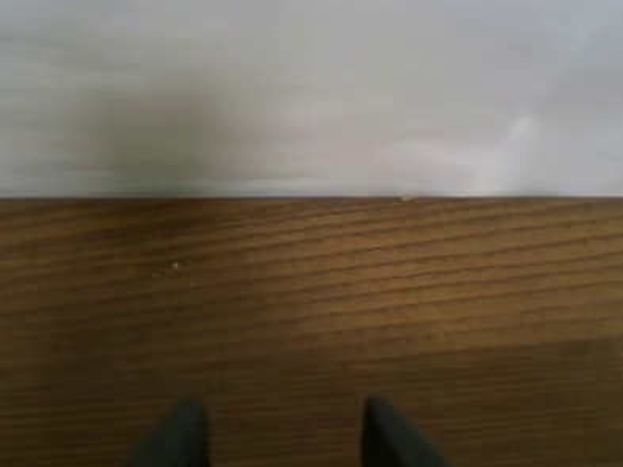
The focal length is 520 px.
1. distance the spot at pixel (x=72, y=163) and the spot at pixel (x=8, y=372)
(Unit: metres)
about 0.093 m
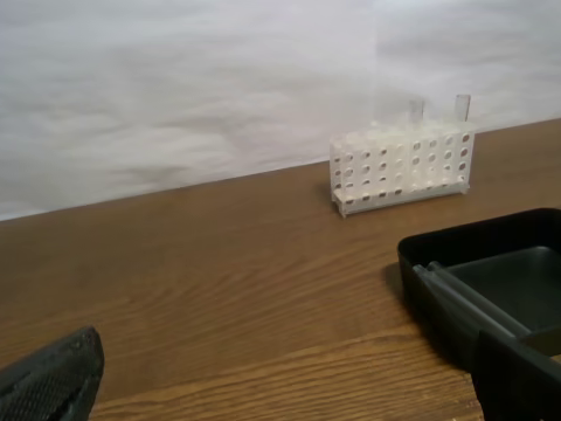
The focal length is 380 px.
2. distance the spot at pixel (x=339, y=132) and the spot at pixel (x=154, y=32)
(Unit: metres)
about 0.319 m
